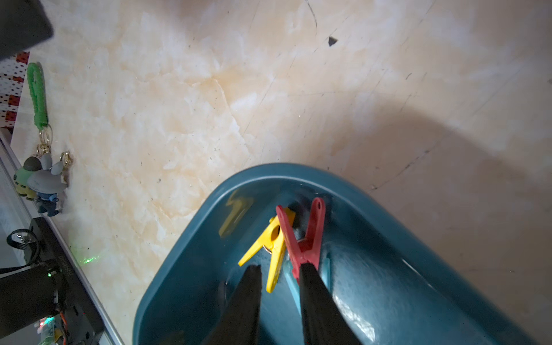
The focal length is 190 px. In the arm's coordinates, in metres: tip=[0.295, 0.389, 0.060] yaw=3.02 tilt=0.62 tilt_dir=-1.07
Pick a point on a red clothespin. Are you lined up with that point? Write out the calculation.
Red clothespin: pixel (303, 250)
Where the gripper would land if lowered vertically: (290, 264)
Offset right in the image: about 0.007 m
Offset up in the image: about 0.008 m
Image right, in the arm's axes = (cos(yaw), sin(yaw)) = (cos(3.02), sin(3.02)) = (-0.993, 0.121)
Image up, in the arm's axes = (-sin(yaw), cos(yaw)) = (-0.121, -0.993)
Move = offset right * image right + offset up * image up = 0.007 * (-0.993, 0.121) + 0.008 * (-0.121, -0.993) = (-0.008, -0.007) m
New position = tip + move = (0.295, 0.389) + (-0.008, -0.007) = (0.287, 0.382) m
Length of the move = sqrt((-0.008)^2 + (-0.007)^2) = 0.011 m
Lined up (within 0.02 m)? 0.011 < 0.02, so yes
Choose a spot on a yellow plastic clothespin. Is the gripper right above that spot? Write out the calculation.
Yellow plastic clothespin: pixel (271, 239)
Where the gripper would land if lowered vertically: (290, 264)
Offset right in the image: about -0.018 m
Offset up in the image: about 0.009 m
Image right, in the arm's axes = (cos(yaw), sin(yaw)) = (cos(3.02), sin(3.02)) = (-0.993, 0.121)
Image up, in the arm's axes = (-sin(yaw), cos(yaw)) = (-0.121, -0.993)
Move = offset right * image right + offset up * image up = -0.018 * (-0.993, 0.121) + 0.009 * (-0.121, -0.993) = (0.017, -0.011) m
New position = tip + move = (0.295, 0.389) + (0.017, -0.011) = (0.312, 0.378) m
Length of the move = sqrt(0.017^2 + (-0.011)^2) = 0.02025 m
Lined up (within 0.02 m)? 0.02025 >= 0.02, so no
